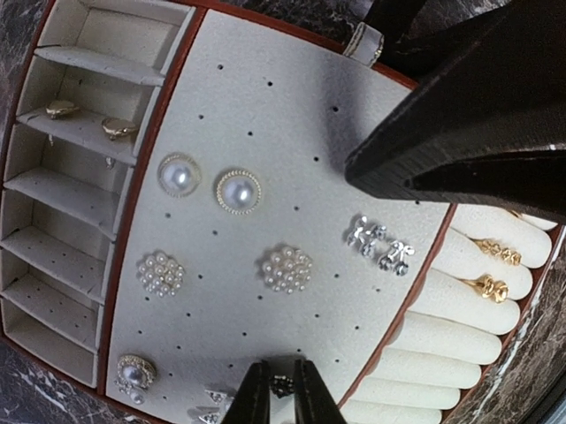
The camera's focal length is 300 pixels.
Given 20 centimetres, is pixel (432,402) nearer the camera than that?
yes
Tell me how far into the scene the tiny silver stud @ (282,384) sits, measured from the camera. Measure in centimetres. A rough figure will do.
9 centimetres
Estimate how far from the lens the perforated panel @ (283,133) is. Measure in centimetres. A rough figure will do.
8 centimetres
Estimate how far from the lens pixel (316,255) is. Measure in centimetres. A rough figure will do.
9 centimetres
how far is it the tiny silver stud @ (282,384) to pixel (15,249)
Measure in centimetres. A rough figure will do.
11 centimetres
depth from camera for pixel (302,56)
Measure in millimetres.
75 millimetres
